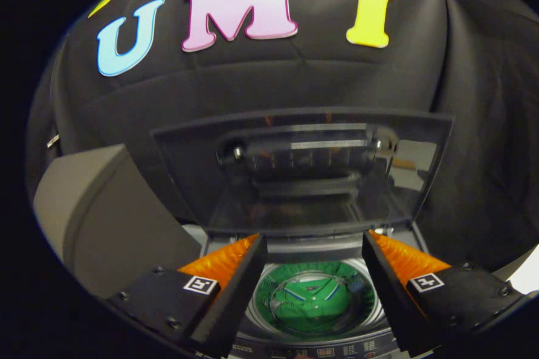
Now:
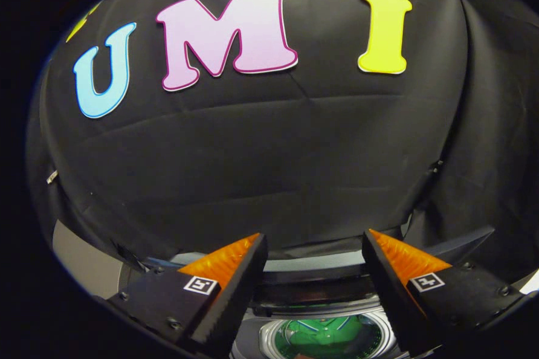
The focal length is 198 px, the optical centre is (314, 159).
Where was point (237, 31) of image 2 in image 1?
[251, 7]
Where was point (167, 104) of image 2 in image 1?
[183, 62]
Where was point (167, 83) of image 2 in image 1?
[186, 44]
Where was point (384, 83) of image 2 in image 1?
[369, 54]
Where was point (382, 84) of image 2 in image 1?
[367, 54]
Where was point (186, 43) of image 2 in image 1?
[208, 14]
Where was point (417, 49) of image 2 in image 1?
[399, 29]
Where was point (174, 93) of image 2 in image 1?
[191, 53]
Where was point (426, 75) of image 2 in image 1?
[407, 51]
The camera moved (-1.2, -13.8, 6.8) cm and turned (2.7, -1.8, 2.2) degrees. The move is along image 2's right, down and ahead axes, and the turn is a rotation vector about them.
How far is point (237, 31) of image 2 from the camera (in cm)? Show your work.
Match in image 1: (251, 7)
Lens distortion: too large to triangulate
Depth by eye ≈ 33.2 cm
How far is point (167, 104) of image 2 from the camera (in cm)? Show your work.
Match in image 1: (183, 62)
Lens distortion: too large to triangulate
Depth by eye ≈ 39.1 cm
